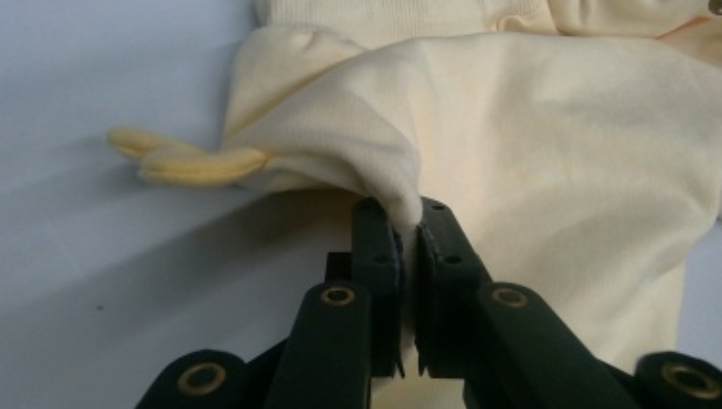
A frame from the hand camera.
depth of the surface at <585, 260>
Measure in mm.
136 millimetres.
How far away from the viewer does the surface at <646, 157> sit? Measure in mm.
162 millimetres.
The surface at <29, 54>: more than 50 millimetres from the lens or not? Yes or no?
Yes.
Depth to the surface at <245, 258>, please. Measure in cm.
12.4 centimetres.
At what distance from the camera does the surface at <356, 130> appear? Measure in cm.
9.5 centimetres.
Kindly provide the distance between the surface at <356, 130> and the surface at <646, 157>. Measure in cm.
13.2 centimetres.
